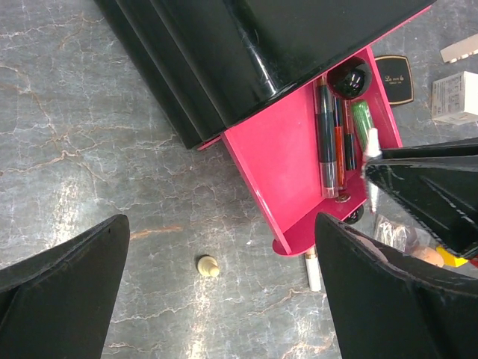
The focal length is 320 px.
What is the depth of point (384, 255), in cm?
9.4
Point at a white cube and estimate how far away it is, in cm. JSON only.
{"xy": [463, 98], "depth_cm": 42.4}
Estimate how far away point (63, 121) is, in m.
0.308
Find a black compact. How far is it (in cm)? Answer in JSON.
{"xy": [396, 78], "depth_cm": 42.1}
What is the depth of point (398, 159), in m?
0.219
